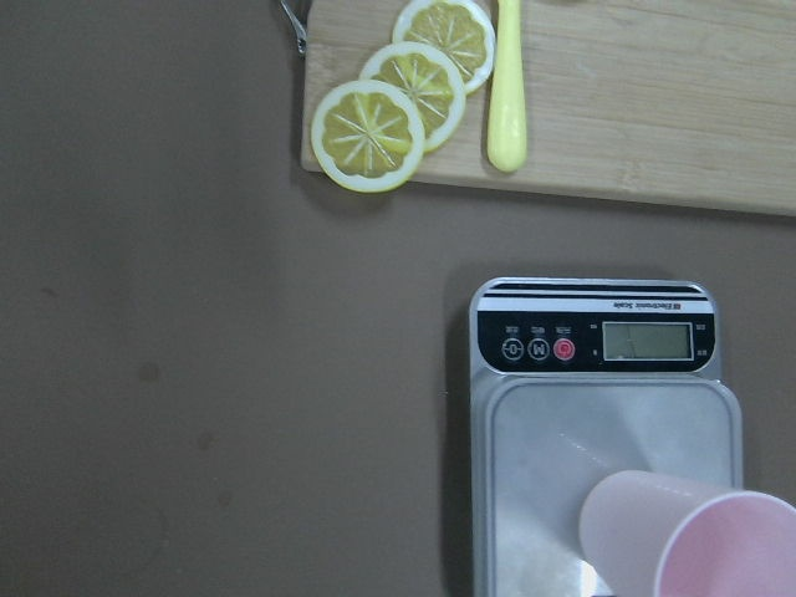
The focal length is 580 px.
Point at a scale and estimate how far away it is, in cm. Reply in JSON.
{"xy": [595, 384], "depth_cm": 30.1}
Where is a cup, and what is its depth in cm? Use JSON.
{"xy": [662, 535], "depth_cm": 22.2}
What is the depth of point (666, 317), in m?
0.326
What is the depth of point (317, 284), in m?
0.318
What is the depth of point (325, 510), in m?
0.313
